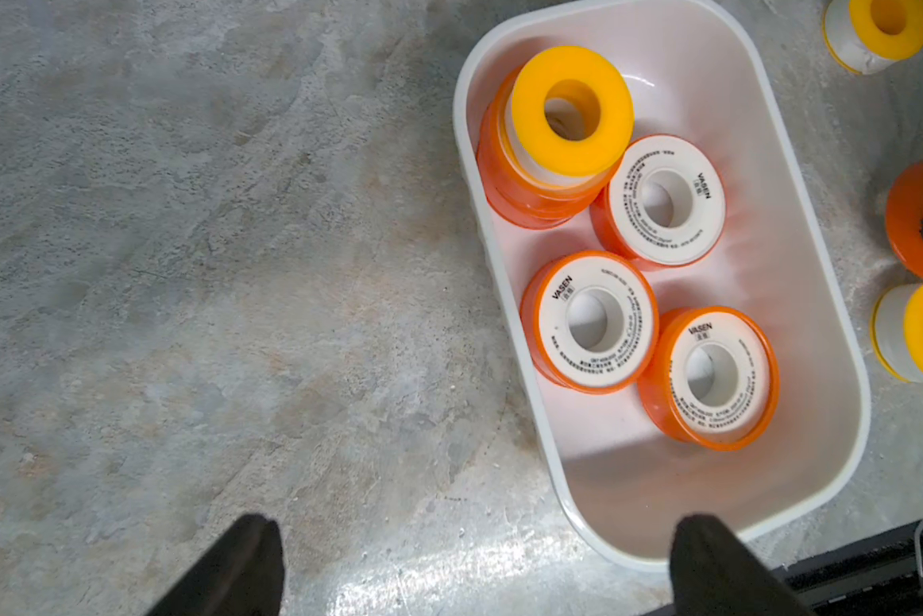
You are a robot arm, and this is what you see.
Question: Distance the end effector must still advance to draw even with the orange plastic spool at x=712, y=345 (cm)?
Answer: 17.1

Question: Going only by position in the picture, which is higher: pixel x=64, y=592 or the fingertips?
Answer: the fingertips

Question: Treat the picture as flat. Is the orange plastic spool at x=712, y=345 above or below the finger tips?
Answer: above

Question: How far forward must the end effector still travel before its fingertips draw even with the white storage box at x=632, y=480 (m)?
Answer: 0.136

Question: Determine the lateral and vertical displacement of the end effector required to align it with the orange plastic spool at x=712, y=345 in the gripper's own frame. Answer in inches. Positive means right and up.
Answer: [5.0, -3.8]

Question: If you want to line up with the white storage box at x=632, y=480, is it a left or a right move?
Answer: right

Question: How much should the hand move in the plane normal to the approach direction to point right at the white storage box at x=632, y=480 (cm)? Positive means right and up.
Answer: [8.2, -15.1]

